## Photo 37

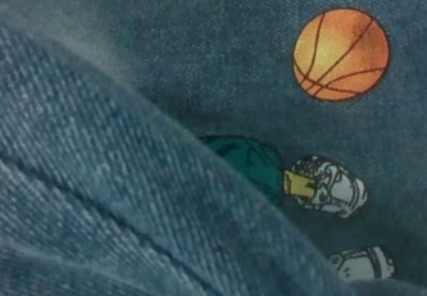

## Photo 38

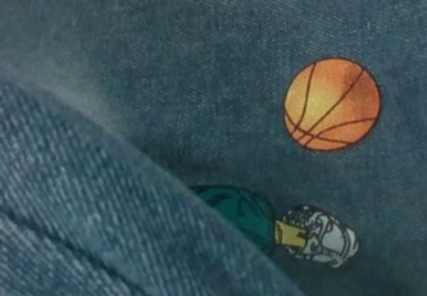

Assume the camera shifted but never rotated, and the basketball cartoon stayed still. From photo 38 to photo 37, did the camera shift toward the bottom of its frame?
yes
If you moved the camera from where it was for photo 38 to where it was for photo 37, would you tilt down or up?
down
